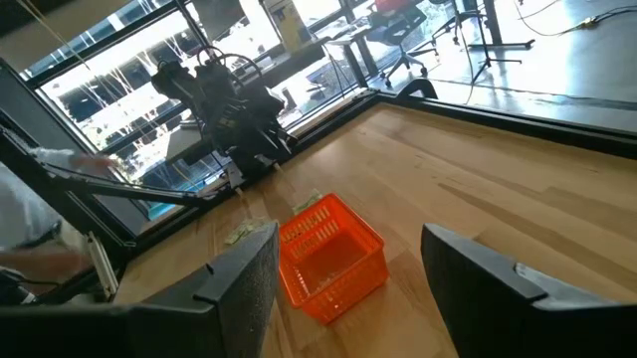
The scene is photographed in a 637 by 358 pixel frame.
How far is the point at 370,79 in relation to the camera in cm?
319.8

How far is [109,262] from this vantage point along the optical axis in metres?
0.722

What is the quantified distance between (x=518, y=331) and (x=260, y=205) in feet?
2.055

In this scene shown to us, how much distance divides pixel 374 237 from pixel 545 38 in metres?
3.108

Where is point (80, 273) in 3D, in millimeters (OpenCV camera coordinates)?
(-593, 229, 783)

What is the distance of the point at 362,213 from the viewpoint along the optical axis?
1.584 feet

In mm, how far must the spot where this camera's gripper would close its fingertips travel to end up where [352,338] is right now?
256

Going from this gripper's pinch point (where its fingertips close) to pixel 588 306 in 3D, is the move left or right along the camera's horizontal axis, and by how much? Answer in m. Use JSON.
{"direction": "right", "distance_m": 0.033}

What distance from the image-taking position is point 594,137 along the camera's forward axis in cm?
36.3

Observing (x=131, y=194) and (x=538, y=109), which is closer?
(x=131, y=194)

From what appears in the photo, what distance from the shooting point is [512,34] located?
291.6 centimetres

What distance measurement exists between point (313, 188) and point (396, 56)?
315.4 centimetres

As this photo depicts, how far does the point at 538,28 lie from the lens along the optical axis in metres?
2.776

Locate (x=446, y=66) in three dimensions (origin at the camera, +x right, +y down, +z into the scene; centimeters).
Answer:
(118.2, -109.4, 307.9)

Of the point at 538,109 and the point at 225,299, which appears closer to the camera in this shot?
the point at 225,299

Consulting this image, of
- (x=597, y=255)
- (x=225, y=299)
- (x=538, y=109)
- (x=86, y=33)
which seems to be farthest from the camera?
(x=86, y=33)

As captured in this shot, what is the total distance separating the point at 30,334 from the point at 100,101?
3382mm

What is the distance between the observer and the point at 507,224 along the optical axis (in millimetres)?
345

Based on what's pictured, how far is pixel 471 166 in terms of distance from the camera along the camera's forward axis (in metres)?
0.451

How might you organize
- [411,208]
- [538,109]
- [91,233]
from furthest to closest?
[538,109] → [91,233] → [411,208]

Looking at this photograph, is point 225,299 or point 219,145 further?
point 219,145

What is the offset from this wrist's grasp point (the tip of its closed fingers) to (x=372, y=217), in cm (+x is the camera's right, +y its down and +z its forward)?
(6.1, 3.4, 35.5)

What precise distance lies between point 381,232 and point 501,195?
151mm

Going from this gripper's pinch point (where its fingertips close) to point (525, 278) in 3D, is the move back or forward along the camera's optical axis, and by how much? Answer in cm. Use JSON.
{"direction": "back", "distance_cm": 4.2}

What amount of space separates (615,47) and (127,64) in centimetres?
357.3

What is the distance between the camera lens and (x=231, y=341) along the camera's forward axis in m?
0.066

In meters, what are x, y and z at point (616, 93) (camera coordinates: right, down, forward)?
(1.549, -0.457, 1.690)
